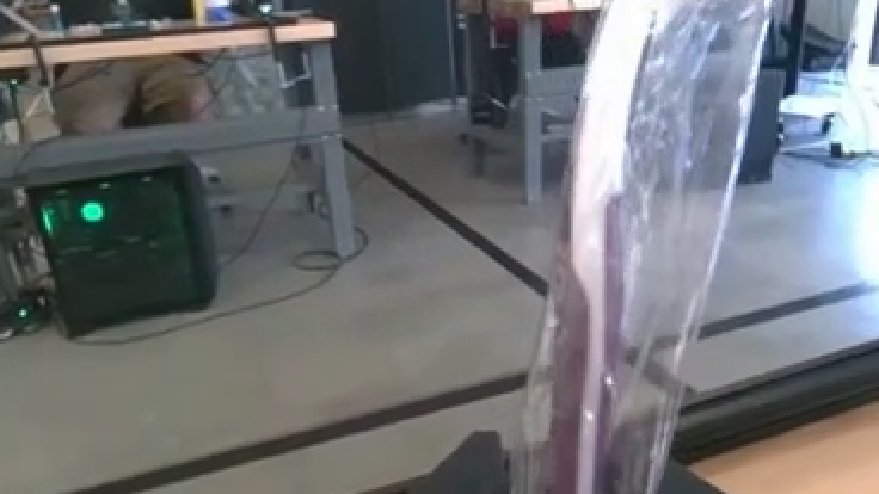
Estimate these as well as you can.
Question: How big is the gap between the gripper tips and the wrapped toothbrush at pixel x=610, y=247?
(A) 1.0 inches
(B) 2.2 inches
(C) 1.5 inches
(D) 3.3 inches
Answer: C

